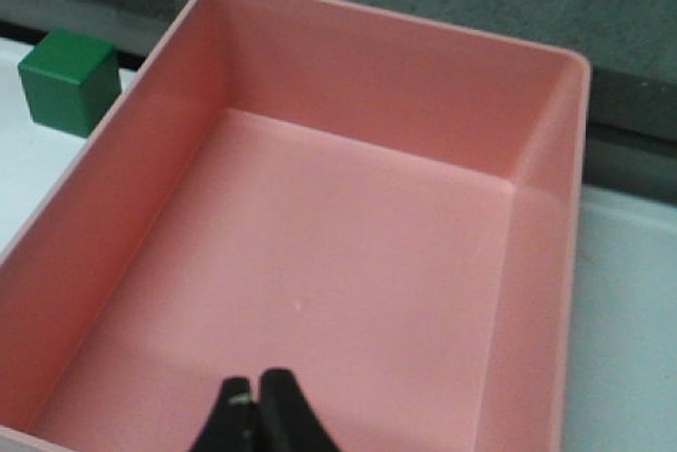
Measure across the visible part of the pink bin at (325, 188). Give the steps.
Physical size ≈ 24.0 cm
Opposite edges: (23, 228), (568, 316)
Size in the image = sqrt((568 - 23)^2 + (316 - 228)^2) = 552 px
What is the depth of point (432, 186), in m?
0.48
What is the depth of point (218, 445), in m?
0.09
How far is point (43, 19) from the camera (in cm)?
54.4
